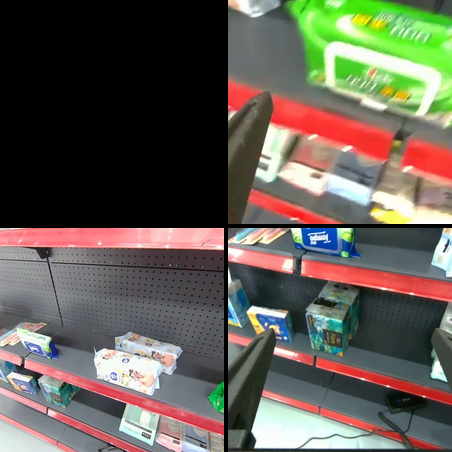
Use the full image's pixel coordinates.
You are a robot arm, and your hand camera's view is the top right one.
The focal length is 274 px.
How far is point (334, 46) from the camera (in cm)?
27.1
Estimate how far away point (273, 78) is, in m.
0.357
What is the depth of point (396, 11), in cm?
27.9
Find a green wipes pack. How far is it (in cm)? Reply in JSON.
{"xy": [397, 52], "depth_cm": 25.3}
